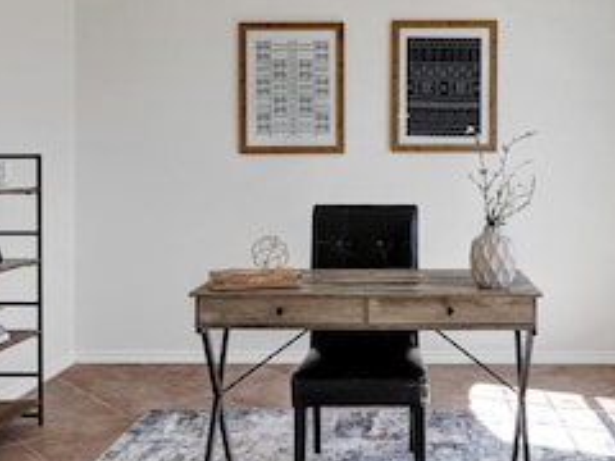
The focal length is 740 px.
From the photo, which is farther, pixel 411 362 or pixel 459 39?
pixel 459 39

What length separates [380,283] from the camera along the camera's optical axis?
2.64 meters

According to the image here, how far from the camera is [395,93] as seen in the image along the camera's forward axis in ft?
14.2

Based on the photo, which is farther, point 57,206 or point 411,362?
point 57,206

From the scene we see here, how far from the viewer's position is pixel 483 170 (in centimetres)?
406

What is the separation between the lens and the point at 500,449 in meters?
3.14

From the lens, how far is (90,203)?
4.65m

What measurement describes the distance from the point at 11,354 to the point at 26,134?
3.80ft

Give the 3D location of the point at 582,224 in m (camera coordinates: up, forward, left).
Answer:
(0.04, 4.31, -1.67)

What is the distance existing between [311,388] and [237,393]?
5.23ft

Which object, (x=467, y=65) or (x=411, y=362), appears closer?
(x=411, y=362)

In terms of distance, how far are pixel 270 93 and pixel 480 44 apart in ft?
4.25

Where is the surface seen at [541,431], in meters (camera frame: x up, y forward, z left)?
(-0.89, 3.31, -1.06)

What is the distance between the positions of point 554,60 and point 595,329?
164 centimetres

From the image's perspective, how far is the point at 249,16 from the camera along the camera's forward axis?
4416 mm

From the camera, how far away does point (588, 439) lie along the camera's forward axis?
320 centimetres

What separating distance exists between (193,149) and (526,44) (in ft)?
6.91

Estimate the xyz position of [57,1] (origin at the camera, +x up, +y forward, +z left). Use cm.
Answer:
(134, 434, 142)

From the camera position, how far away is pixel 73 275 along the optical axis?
4672 millimetres

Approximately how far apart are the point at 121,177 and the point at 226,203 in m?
0.65

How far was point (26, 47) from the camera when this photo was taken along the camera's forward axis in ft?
13.2
